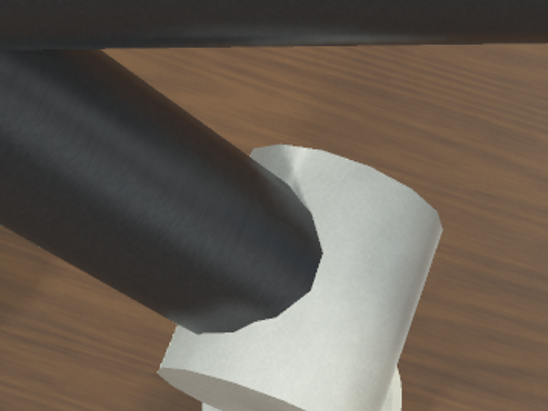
Q: Which has the larger distance to the camera, the spot at (139, 59) or the spot at (120, 2)?
A: The spot at (139, 59).
Q: Which has the larger distance to the camera, the spot at (171, 50) or the spot at (222, 379)?
A: The spot at (171, 50).
Q: Which has the larger distance to the camera, the spot at (313, 39) or the spot at (311, 102)?
A: The spot at (311, 102).
